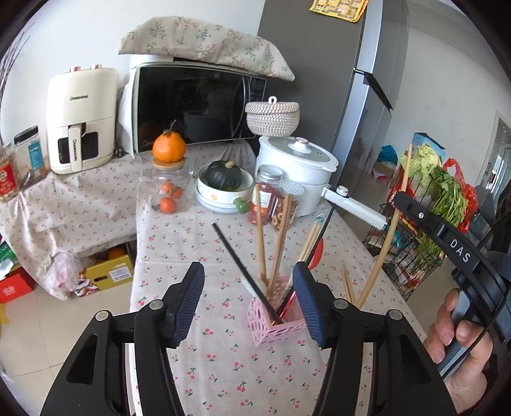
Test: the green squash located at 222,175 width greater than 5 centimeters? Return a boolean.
True
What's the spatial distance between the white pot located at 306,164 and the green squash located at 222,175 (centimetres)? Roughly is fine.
Approx. 21 centimeters
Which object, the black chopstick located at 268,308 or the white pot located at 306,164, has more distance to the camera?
The white pot
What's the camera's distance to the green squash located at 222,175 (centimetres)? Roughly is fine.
Approx. 49 centimeters
